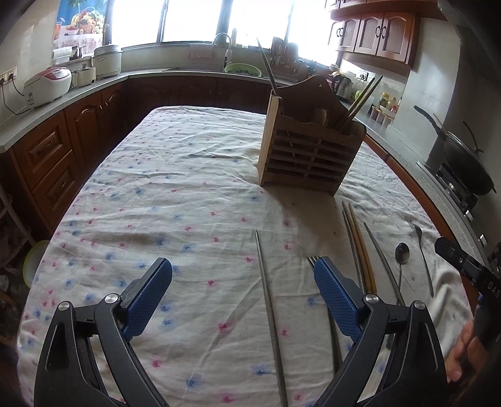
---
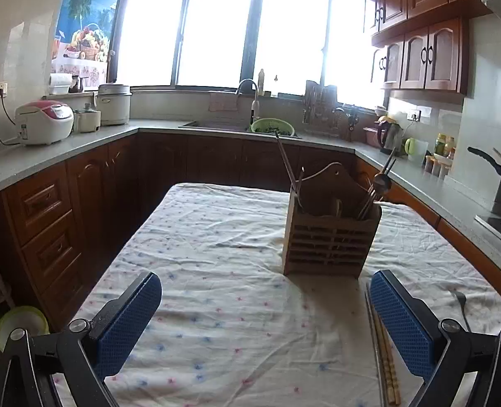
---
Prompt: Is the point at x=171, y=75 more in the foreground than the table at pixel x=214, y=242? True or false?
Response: False

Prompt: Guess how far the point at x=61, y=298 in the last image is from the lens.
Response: 85.6 centimeters

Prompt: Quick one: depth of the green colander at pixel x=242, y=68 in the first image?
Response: 134.6 centimeters

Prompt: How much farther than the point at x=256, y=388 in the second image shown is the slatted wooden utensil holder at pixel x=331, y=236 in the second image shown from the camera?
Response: 16.5 centimeters

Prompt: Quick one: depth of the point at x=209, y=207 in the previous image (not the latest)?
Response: 24.7 centimeters

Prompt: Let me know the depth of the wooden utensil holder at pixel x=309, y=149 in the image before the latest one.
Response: 25.9 centimeters

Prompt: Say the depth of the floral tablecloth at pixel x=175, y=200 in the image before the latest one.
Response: 24.7 centimeters

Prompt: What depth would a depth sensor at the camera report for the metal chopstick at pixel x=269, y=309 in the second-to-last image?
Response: 16.3 centimeters

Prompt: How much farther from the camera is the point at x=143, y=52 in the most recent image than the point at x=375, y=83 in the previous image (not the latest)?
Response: 174.2 centimeters

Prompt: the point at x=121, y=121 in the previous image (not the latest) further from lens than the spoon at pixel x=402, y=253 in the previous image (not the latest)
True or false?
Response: True

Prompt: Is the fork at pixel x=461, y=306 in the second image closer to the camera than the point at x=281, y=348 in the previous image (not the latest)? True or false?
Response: False

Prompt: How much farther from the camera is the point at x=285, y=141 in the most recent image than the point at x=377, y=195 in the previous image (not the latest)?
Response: 115.8 centimeters

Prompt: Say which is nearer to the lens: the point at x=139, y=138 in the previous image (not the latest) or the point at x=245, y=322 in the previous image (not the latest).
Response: The point at x=245, y=322 in the previous image (not the latest)

